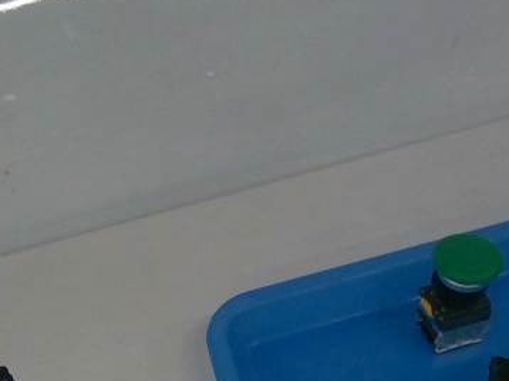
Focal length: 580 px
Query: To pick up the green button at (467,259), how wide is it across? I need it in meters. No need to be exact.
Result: 0.04 meters
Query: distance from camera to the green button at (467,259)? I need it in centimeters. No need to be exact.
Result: 33 centimeters
